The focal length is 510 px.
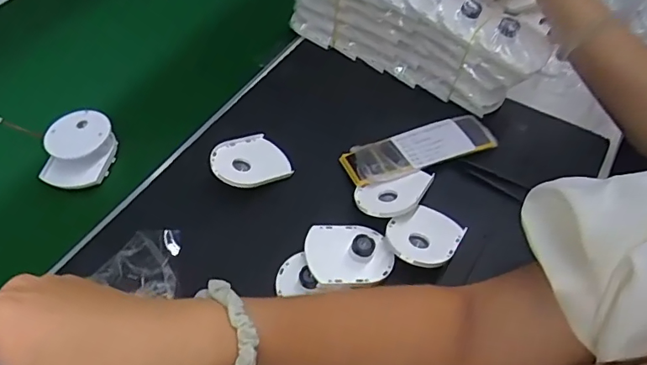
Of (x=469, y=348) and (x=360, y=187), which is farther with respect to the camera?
(x=360, y=187)

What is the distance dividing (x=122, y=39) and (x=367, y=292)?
1.043m

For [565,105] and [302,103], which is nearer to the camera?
[565,105]

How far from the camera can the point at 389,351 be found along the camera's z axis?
314mm

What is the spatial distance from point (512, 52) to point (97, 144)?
418 mm

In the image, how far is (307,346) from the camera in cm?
28.9

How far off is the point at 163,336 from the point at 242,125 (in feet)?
1.426

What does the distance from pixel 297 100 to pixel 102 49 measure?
2.401 ft

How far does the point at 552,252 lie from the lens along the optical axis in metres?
0.272

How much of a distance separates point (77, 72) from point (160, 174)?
0.819 m

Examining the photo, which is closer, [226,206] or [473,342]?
[473,342]

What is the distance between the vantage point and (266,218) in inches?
21.06

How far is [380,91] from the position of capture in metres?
0.603

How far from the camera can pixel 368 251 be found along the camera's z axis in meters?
0.431

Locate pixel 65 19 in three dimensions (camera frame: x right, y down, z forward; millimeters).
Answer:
(-545, -343, 1074)

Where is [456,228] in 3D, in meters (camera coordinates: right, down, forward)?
(0.120, 0.041, 0.458)

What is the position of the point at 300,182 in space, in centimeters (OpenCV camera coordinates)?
(-2.4, 0.0, 53.6)

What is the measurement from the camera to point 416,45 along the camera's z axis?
0.543m

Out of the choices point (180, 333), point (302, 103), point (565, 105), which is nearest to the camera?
point (180, 333)

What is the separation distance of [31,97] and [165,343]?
1156mm

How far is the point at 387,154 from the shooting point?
496mm

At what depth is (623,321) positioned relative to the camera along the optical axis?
9.44 inches

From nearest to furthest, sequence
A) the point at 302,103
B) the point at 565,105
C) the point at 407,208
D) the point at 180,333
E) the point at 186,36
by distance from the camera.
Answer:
the point at 180,333 < the point at 407,208 < the point at 565,105 < the point at 302,103 < the point at 186,36
